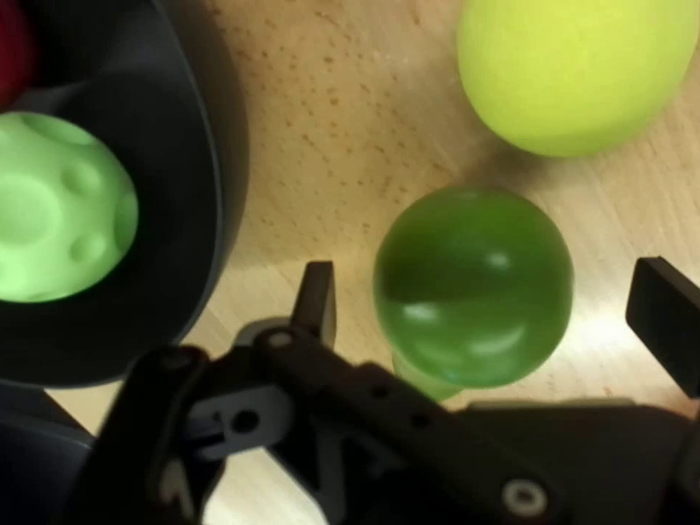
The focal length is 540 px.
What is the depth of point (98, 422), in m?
0.29
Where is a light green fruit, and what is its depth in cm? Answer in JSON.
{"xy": [32, 207], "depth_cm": 16.4}
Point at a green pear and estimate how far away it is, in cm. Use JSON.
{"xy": [474, 286], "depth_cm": 14.8}
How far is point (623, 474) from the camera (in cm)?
7.8
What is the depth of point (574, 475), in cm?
7.8
